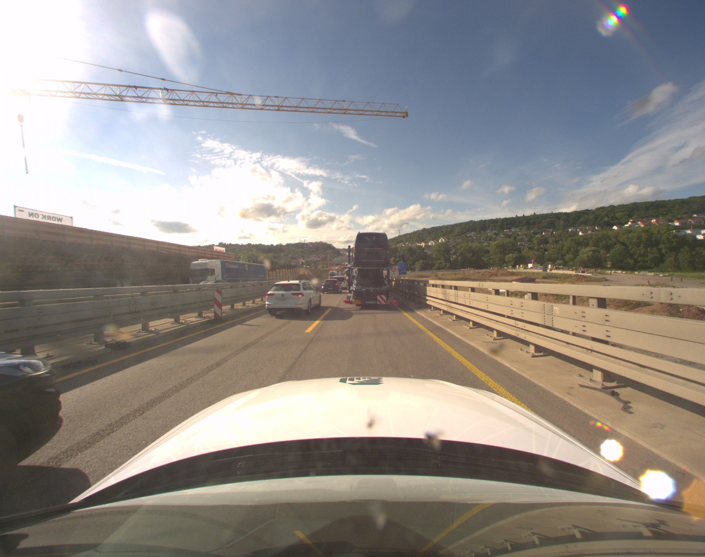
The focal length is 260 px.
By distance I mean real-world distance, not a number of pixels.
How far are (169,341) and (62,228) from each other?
22.5 metres

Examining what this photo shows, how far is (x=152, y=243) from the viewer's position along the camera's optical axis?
28.5m

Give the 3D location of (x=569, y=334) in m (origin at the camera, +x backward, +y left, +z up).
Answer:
(-3.78, -3.04, -0.81)

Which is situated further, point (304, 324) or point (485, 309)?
point (304, 324)

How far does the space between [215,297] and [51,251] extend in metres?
22.0

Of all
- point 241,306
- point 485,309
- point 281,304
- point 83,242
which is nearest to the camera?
point 485,309

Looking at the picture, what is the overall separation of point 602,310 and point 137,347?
8722 mm

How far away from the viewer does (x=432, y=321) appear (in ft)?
29.6

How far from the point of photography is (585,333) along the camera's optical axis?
3.51 m

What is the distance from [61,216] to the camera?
19.9 metres

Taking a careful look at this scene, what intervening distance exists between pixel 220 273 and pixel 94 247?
36.8 ft

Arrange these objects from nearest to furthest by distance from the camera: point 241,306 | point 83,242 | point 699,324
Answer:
point 699,324
point 241,306
point 83,242

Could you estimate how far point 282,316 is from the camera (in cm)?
1064

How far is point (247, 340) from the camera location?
668 centimetres

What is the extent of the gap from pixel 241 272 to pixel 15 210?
21012 mm

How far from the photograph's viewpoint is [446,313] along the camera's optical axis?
1009 cm

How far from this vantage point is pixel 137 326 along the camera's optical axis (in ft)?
27.7

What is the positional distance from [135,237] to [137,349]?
27.5 meters

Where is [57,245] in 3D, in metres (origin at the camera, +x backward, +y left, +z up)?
(-19.63, 22.32, 2.31)

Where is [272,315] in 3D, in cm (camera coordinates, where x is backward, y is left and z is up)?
(-1061, 343, -155)

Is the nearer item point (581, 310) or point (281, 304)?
point (581, 310)

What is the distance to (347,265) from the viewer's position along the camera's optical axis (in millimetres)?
13221

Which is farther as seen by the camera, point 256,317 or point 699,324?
point 256,317
